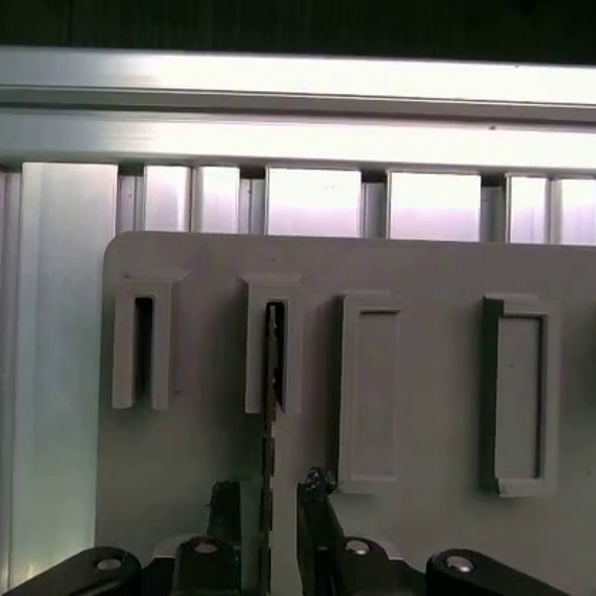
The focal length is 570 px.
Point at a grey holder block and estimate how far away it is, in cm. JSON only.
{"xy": [522, 347], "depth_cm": 16.8}
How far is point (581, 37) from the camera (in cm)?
100.8
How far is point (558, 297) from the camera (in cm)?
17.8
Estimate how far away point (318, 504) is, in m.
0.14
